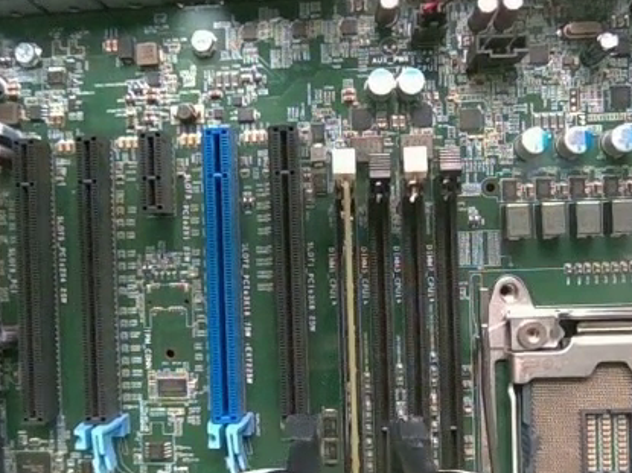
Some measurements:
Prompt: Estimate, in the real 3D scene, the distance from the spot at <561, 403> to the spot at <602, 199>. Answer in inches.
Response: about 2.5 in

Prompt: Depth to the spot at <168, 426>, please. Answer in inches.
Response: about 7.5 in

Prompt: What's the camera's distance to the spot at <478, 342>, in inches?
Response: about 7.2 in

